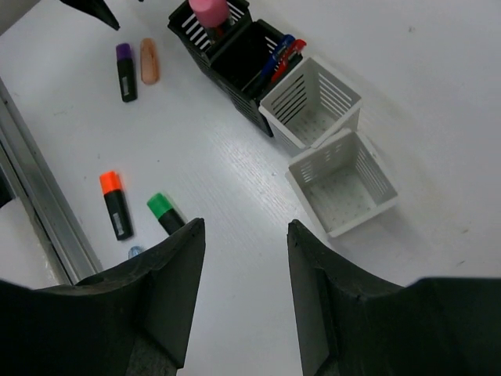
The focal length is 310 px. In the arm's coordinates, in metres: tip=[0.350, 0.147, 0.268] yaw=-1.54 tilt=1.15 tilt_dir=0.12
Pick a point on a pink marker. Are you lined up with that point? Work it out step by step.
Pink marker: pixel (213, 13)
Going straight down, the gripper lands at: (295, 253)
Offset right in the picture ≈ -0.078 m
Offset up in the picture ≈ 0.271 m
Picture right, in the arm's axes = (cos(yaw), sin(yaw)) = (cos(-1.54), sin(-1.54)) = (0.031, -1.000)
Picture up, in the arm's axes = (-sin(yaw), cos(yaw)) = (1.000, 0.031)
Move = offset right * picture right + offset up * picture up = -0.078 * (0.031, -1.000) + 0.271 * (1.000, 0.031) = (0.269, 0.086) m
Target = tip + move = (0.350, 0.147) + (0.269, 0.086) = (0.619, 0.233) m
Length of the move = sqrt(0.269^2 + 0.086^2) = 0.282 m
Lined up (within 0.02 m)? 0.282 >= 0.02, so no
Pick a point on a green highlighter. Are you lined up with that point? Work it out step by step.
Green highlighter: pixel (171, 221)
Going straight down, the gripper lands at: (295, 253)
Offset right in the picture ≈ -0.167 m
Offset up in the picture ≈ 0.043 m
Picture right, in the arm's axes = (cos(yaw), sin(yaw)) = (cos(-1.54), sin(-1.54)) = (0.031, -1.000)
Picture up, in the arm's axes = (-sin(yaw), cos(yaw)) = (1.000, 0.031)
Move = offset right * picture right + offset up * picture up = -0.167 * (0.031, -1.000) + 0.043 * (1.000, 0.031) = (0.038, 0.168) m
Target = tip + move = (0.350, 0.147) + (0.038, 0.168) = (0.388, 0.315) m
Length of the move = sqrt(0.038^2 + 0.168^2) = 0.172 m
Lined up (within 0.02 m)? 0.172 >= 0.02, so no
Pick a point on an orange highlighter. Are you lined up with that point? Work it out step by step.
Orange highlighter: pixel (110, 180)
Going straight down, the gripper lands at: (295, 253)
Offset right in the picture ≈ -0.271 m
Offset up in the picture ≈ 0.107 m
Picture right, in the arm's axes = (cos(yaw), sin(yaw)) = (cos(-1.54), sin(-1.54)) = (0.031, -1.000)
Picture up, in the arm's axes = (-sin(yaw), cos(yaw)) = (1.000, 0.031)
Move = offset right * picture right + offset up * picture up = -0.271 * (0.031, -1.000) + 0.107 * (1.000, 0.031) = (0.099, 0.274) m
Target = tip + move = (0.350, 0.147) + (0.099, 0.274) = (0.449, 0.421) m
Length of the move = sqrt(0.099^2 + 0.274^2) = 0.291 m
Lined up (within 0.02 m)? 0.291 >= 0.02, so no
